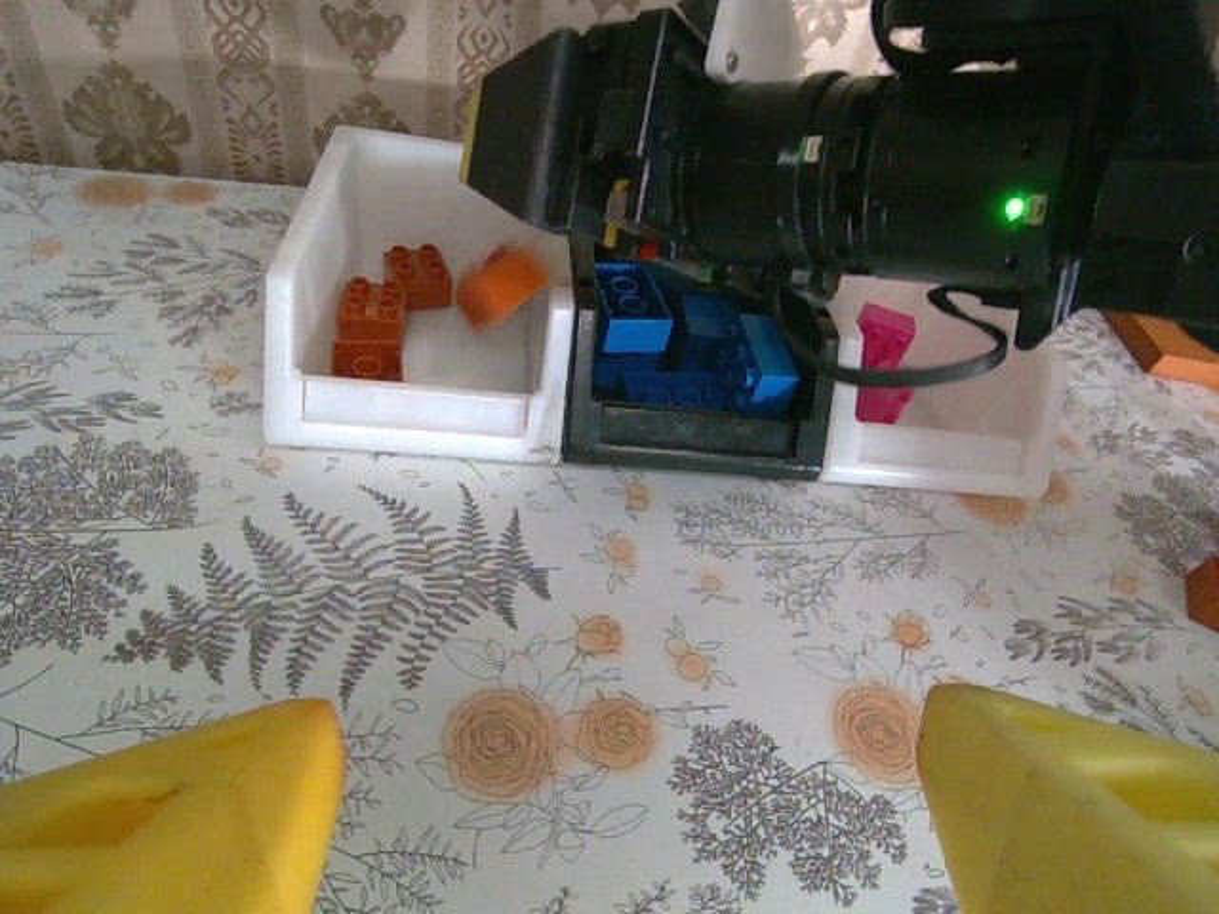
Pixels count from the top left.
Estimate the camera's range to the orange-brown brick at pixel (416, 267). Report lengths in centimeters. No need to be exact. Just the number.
41

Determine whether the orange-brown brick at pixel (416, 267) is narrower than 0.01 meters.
no

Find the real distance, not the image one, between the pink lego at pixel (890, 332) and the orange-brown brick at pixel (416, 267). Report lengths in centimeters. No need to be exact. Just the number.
27

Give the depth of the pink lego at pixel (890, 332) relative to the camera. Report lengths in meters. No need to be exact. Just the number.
0.44

